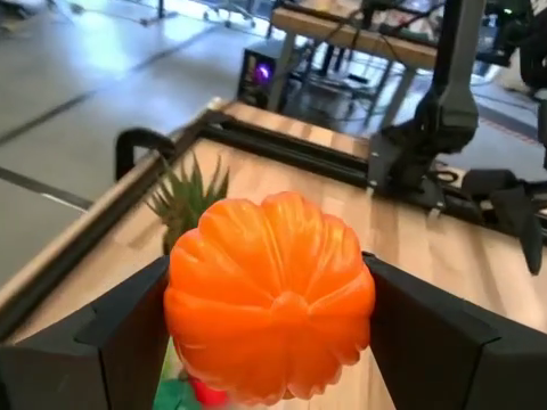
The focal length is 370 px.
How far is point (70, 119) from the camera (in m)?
2.423
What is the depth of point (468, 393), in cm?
6.0
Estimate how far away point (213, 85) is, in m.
3.253
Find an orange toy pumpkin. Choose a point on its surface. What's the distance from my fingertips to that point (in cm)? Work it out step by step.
Where the fingertips would meet: at (262, 273), depth ≈ 11.0 cm
Orange toy pumpkin: at (268, 302), depth ≈ 7.8 cm
Forward = object depth - fingertip depth = 7.8 - 11.0 = -3.2 cm
Right of the fingertips ≈ -0.2 cm
Down from the fingertips ≈ 0.1 cm
Total distance = √(forward² + right² + down²) = √((-3.2)² + (-0.2)² + 0.1²) = 3.2 cm
